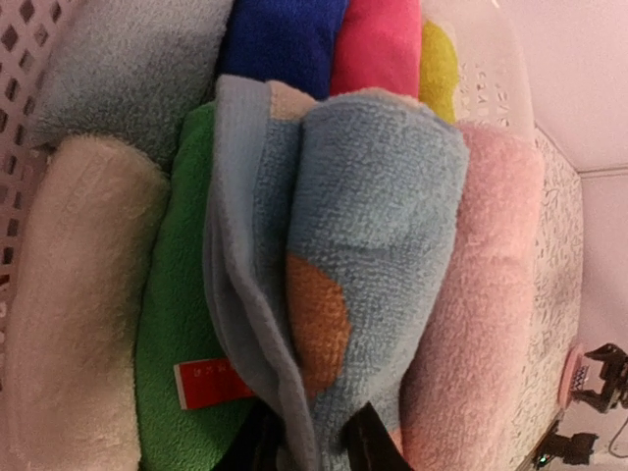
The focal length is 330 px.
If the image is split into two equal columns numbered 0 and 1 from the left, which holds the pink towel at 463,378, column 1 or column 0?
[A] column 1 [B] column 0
[A]
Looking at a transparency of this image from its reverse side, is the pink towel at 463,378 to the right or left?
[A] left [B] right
[A]
